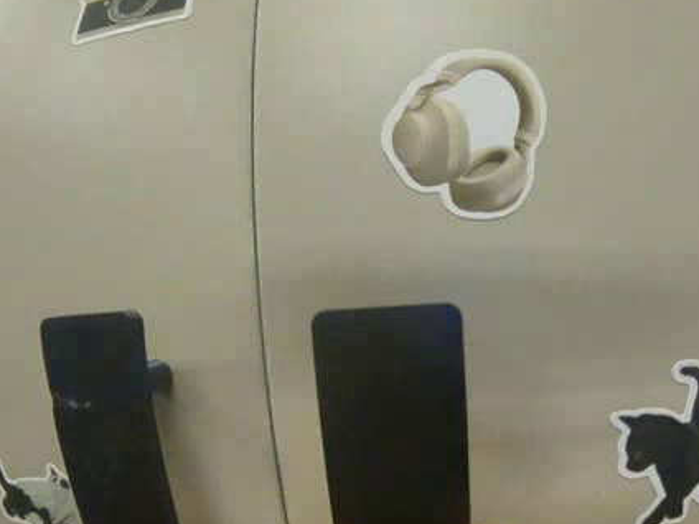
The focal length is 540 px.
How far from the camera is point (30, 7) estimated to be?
0.168 meters

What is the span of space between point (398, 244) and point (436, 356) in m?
0.049

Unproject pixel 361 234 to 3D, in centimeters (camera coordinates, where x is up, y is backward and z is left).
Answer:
(0.8, -14.3, -0.3)

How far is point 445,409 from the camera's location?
0.100 metres

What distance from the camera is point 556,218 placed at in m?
0.138

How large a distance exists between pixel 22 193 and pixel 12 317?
0.159 feet

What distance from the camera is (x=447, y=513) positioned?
0.097 metres

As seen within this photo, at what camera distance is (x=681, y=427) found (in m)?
0.127

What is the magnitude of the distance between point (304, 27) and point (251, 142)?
0.046 m

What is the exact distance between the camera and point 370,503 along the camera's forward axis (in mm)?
99

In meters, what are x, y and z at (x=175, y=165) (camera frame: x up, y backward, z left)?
(0.034, -0.152, 0.053)

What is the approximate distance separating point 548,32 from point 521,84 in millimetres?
25

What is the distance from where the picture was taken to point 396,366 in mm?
102

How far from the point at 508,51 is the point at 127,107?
120 millimetres

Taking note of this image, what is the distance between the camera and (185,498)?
0.474 feet

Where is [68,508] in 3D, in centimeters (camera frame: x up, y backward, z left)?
(-9.6, -15.2, 10.5)

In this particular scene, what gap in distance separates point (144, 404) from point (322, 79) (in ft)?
0.365

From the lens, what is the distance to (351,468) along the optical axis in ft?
0.330
